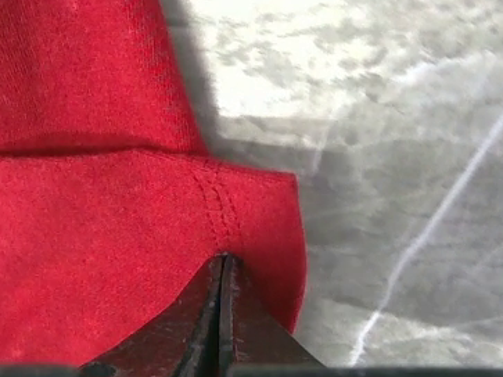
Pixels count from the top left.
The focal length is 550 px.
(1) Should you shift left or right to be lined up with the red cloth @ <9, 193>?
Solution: left
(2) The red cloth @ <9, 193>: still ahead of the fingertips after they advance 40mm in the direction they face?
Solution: no
